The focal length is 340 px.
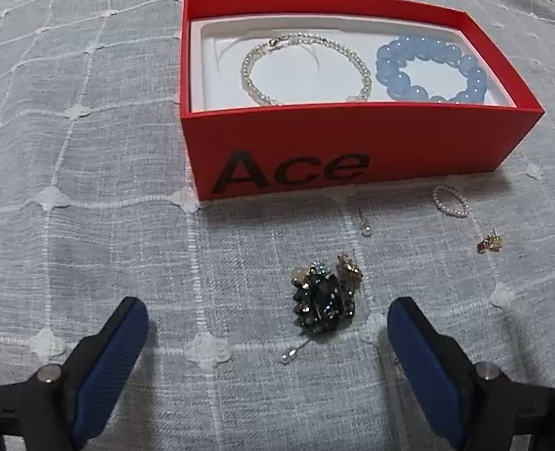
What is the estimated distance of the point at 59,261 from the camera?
0.434ft

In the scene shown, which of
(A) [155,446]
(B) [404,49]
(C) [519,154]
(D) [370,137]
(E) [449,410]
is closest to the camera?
(E) [449,410]

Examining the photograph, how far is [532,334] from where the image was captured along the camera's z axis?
0.435 ft

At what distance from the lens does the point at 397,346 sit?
0.345ft

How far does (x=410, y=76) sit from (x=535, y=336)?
0.494ft

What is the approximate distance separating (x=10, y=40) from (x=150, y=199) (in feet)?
0.87

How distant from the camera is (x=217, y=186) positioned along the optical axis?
148mm

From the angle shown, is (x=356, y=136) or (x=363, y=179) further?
(x=363, y=179)

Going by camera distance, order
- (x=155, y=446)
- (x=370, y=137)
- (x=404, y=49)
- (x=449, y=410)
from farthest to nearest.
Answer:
(x=404, y=49)
(x=370, y=137)
(x=155, y=446)
(x=449, y=410)

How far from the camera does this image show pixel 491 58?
16.0 cm

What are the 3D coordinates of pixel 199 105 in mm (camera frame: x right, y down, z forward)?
(-31, -48, 129)

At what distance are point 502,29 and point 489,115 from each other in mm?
297

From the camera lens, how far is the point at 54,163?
0.509 ft

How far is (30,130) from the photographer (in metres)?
0.17

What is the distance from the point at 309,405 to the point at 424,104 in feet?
0.41

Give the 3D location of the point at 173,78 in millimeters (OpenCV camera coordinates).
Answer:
(-64, -91, 193)

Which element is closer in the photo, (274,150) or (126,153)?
(274,150)

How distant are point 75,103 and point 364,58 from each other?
0.17 m

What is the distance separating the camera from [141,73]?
0.19 metres

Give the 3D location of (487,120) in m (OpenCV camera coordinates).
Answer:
(0.099, -0.047, 0.133)

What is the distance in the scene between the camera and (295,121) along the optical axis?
0.12m

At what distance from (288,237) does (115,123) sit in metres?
0.12
